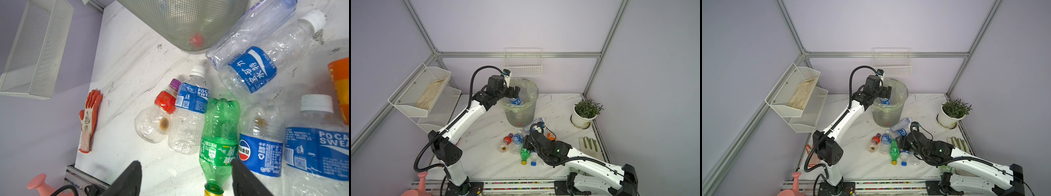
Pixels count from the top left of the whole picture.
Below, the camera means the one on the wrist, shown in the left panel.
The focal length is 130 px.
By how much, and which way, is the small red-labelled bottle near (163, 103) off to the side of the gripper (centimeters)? Around 4.3 cm left.
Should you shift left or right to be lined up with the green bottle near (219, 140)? Easy: right.
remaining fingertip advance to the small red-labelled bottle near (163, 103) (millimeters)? Approx. 185 mm.
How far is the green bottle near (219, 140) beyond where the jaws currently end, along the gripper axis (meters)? 0.089 m more.
